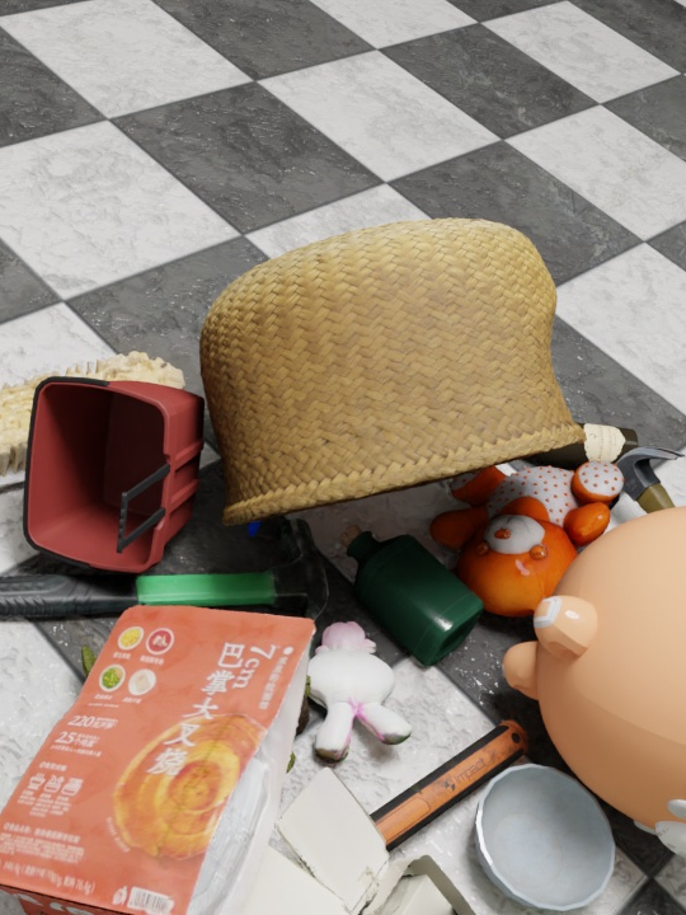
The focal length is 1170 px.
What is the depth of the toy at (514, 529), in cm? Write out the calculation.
Edge pixels: (430, 524), (608, 524)
Physical span ~ 15.9 cm
Span in pixels = 608 - 430 = 178 px
Distance = focal length * physical span / span in pixels = 1170 * 15.9 / 178 = 104.5 cm
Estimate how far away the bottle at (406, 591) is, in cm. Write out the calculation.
Edge pixels: (353, 537), (460, 645)
Physical span ~ 12.9 cm
Span in pixels = sqrt((460 - 353)**2 + (645 - 537)**2) = 152 px
Distance = focal length * physical span / span in pixels = 1170 * 12.9 / 152 = 99.3 cm
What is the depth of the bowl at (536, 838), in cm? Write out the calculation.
Edge pixels: (545, 766), (545, 911)
Physical span ~ 10.7 cm
Span in pixels = 911 - 766 = 145 px
Distance = focal length * physical span / span in pixels = 1170 * 10.7 / 145 = 86.3 cm
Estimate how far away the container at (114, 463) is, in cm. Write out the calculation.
Edge pixels: (119, 380), (118, 572)
Physical span ~ 14.7 cm
Span in pixels = sqrt((119 - 118)**2 + (572 - 380)**2) = 192 px
Distance = focal length * physical span / span in pixels = 1170 * 14.7 / 192 = 89.6 cm
